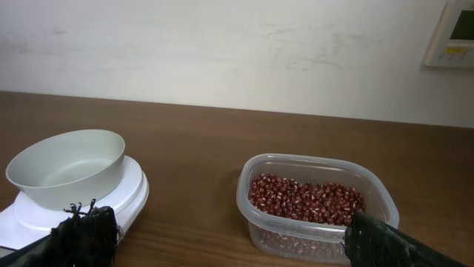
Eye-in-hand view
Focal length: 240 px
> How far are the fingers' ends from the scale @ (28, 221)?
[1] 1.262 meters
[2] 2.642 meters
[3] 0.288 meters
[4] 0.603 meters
3
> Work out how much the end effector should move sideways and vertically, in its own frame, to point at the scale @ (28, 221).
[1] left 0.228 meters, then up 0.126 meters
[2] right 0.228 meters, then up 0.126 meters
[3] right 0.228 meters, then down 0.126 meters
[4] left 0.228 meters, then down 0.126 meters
4
